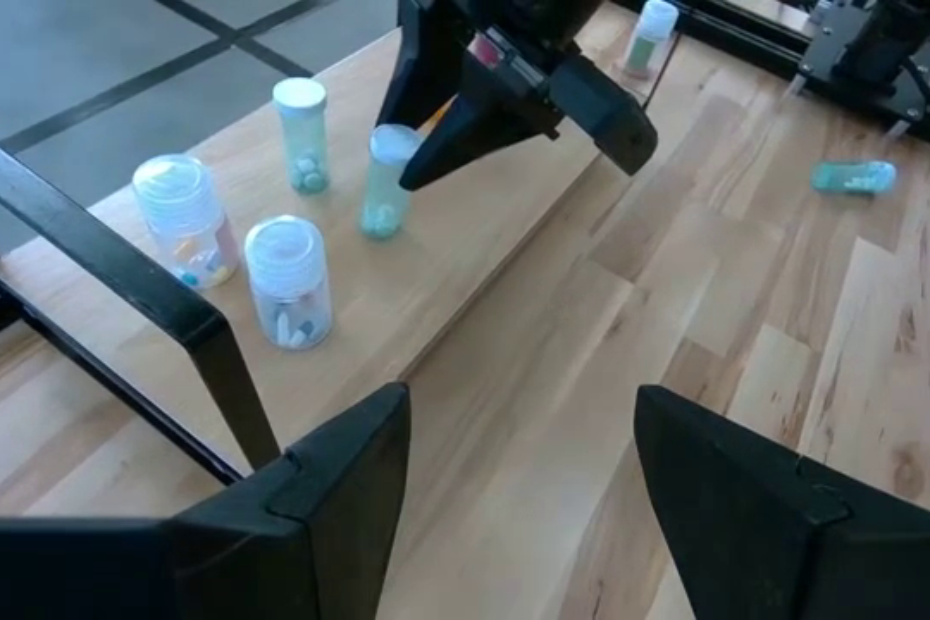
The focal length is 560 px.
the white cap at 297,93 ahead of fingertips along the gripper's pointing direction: 209 mm
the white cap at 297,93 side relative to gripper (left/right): left
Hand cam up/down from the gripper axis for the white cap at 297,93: up
